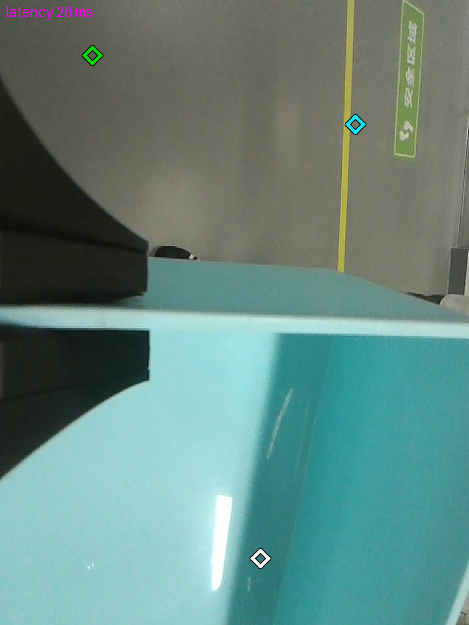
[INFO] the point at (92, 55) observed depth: 1.28 meters
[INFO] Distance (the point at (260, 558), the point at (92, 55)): 1.35 meters
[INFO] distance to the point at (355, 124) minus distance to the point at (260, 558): 1.80 meters
